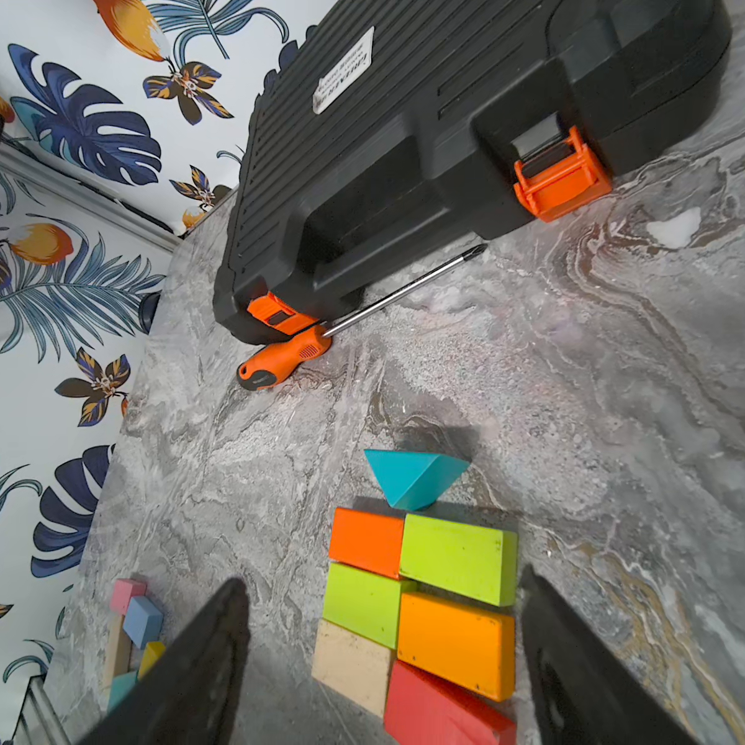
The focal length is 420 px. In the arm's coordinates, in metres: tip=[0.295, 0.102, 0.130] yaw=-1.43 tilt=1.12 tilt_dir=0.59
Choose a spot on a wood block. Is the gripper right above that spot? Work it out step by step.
Wood block: at (452, 640)
Where the gripper would land: (582, 603)
Gap right in the picture ≈ -0.058 m
Gap up in the picture ≈ -0.015 m
Picture right, in the arm's axes = (cos(yaw), sin(yaw)) = (cos(-1.43), sin(-1.43)) = (0.140, -0.990)
Picture up, in the arm's axes = (-sin(yaw), cos(yaw)) = (0.990, 0.140)
Move = gap right · picture right + gap up · picture up = -0.058 · (0.140, -0.990) + (-0.015) · (0.990, 0.140) = (-0.023, 0.055) m
Target = tip + move = (0.295, 0.102) + (-0.023, 0.055) = (0.272, 0.157) m
Length of the move = √((-0.023)² + 0.055²) = 0.060 m
Lined up (within 0.02 m)? 0.060 ≥ 0.02, so no
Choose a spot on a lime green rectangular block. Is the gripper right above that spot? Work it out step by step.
Lime green rectangular block: at (457, 557)
Where the gripper would land: (582, 603)
Gap right in the picture ≈ -0.051 m
Gap up in the picture ≈ 0.018 m
Picture right, in the arm's axes = (cos(yaw), sin(yaw)) = (cos(-1.43), sin(-1.43)) = (0.140, -0.990)
Picture up, in the arm's axes = (-sin(yaw), cos(yaw)) = (0.990, 0.140)
Move = gap right · picture right + gap up · picture up = -0.051 · (0.140, -0.990) + 0.018 · (0.990, 0.140) = (0.011, 0.053) m
Target = tip + move = (0.295, 0.102) + (0.011, 0.053) = (0.306, 0.155) m
Length of the move = √(0.011² + 0.053²) = 0.054 m
Lined up (within 0.02 m)? 0.054 ≥ 0.02, so no
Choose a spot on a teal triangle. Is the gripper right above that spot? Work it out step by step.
Teal triangle: at (415, 477)
Where the gripper would land: (582, 603)
Gap right in the picture ≈ -0.064 m
Gap up in the picture ≈ 0.055 m
Picture right, in the arm's axes = (cos(yaw), sin(yaw)) = (cos(-1.43), sin(-1.43)) = (0.140, -0.990)
Picture up, in the arm's axes = (-sin(yaw), cos(yaw)) = (0.990, 0.140)
Move = gap right · picture right + gap up · picture up = -0.064 · (0.140, -0.990) + 0.055 · (0.990, 0.140) = (0.045, 0.071) m
Target = tip + move = (0.295, 0.102) + (0.045, 0.071) = (0.340, 0.173) m
Length of the move = √(0.045² + 0.071²) = 0.084 m
Lined up (within 0.02 m)? 0.084 ≥ 0.02, so no
